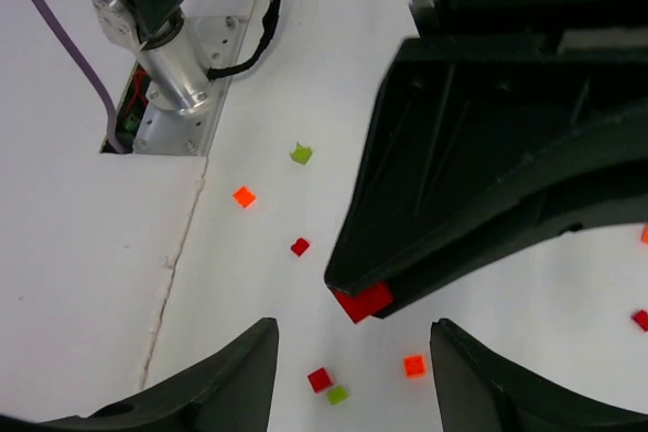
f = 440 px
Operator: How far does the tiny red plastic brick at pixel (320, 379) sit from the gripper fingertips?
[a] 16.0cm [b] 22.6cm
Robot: [b]
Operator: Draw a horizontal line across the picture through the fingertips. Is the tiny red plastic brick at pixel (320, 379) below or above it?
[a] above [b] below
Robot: [b]
